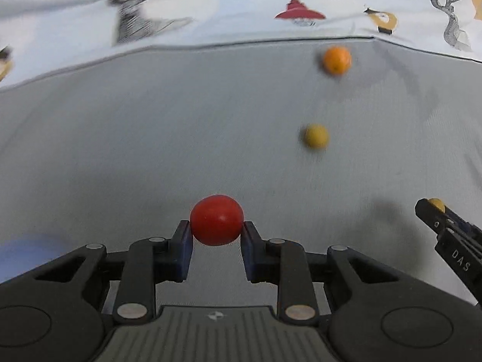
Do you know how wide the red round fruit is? 2.6 cm
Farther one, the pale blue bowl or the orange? the orange
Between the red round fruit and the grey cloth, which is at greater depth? the grey cloth
